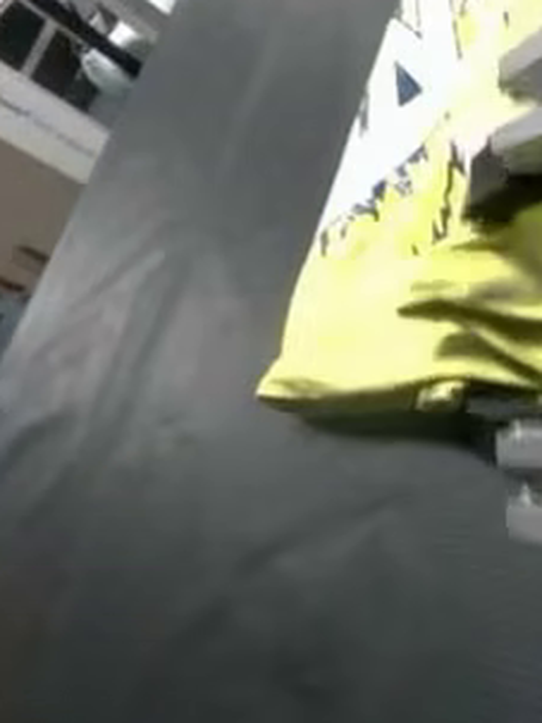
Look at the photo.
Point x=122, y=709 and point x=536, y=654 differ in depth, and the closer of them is point x=536, y=654.
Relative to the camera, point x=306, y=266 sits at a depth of 294 mm.
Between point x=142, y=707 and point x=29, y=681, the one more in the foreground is point x=142, y=707.
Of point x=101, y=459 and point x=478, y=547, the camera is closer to point x=478, y=547.
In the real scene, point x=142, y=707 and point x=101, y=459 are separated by 112 mm, point to point.
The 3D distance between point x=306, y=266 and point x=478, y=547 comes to 131 mm.
